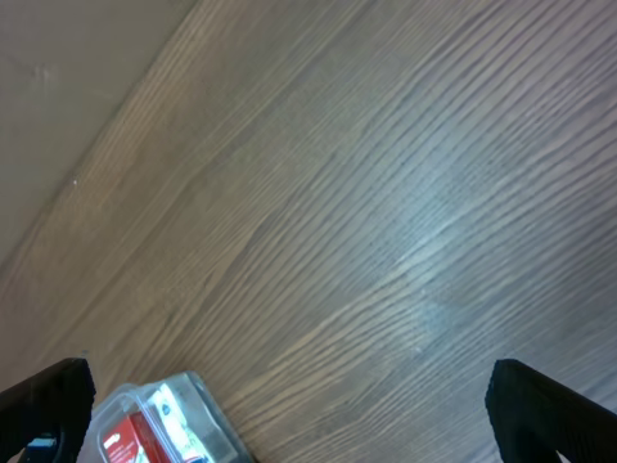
**Question:** From the camera's point of view, is pixel x=602, y=113 or pixel x=221, y=140 farther away?
**Answer:** Pixel x=221, y=140

**Question:** From the camera's point of view, is pixel x=59, y=181 or pixel x=320, y=34 farther away?
**Answer:** Pixel x=59, y=181

**Question:** Give the depth of pixel x=555, y=34 relative to the camera.
**Answer:** ~33.8 centimeters

**Question:** How far off is pixel x=548, y=268 from whoever took this picture?
**Answer:** ~34.1 centimeters

**Question:** Give the 3D distance separating pixel x=602, y=113 and pixel x=548, y=268.
**Answer:** ~12.4 centimeters

